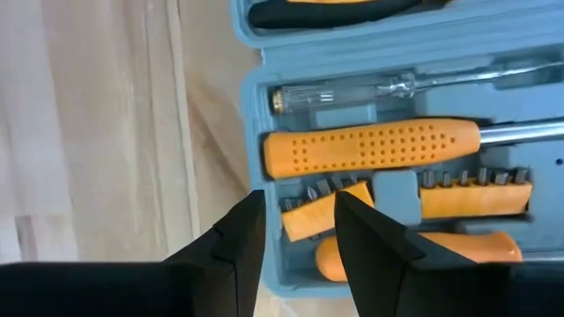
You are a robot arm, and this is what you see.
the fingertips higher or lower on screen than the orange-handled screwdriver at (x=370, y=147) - Lower
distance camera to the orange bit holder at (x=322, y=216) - 6 inches
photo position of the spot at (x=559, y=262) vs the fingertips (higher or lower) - Lower
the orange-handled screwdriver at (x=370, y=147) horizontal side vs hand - Right
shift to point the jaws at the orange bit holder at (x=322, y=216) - 0 inches right, 1 inch down
